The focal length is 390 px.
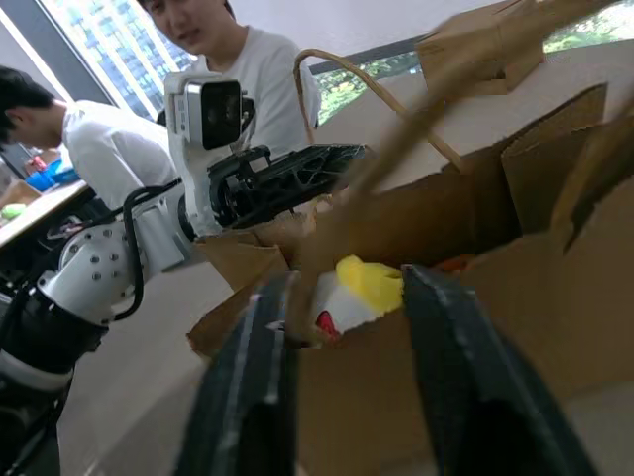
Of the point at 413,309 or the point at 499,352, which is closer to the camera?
the point at 499,352

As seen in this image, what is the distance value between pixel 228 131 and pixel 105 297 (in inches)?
5.76

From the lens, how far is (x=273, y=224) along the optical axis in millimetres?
227

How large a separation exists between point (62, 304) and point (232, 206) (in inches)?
5.31

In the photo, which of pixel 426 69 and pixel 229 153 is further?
pixel 426 69

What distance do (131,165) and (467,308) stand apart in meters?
1.078

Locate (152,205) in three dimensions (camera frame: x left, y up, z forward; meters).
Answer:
(0.118, 0.025, 0.288)

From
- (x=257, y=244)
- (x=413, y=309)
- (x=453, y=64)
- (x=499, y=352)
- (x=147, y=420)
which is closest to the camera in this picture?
(x=499, y=352)

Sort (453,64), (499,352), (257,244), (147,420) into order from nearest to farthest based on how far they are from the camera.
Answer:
1. (499,352)
2. (257,244)
3. (147,420)
4. (453,64)

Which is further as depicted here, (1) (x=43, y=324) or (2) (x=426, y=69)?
(2) (x=426, y=69)

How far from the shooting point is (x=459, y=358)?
6.5 centimetres

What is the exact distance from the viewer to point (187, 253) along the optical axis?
0.950 ft

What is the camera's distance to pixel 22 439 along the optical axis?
276mm

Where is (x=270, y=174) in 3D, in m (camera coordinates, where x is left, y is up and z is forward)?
(0.027, 0.043, 0.261)

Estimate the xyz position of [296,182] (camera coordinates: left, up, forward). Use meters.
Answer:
(0.010, 0.037, 0.255)

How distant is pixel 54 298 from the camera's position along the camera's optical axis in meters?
0.262

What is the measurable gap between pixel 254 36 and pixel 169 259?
760 mm

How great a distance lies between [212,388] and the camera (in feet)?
0.206

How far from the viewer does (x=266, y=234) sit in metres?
0.226

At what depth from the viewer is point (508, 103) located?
1.661ft

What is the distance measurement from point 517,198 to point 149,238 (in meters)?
0.243

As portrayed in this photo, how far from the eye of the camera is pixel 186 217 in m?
0.277

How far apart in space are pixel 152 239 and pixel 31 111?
1.057m
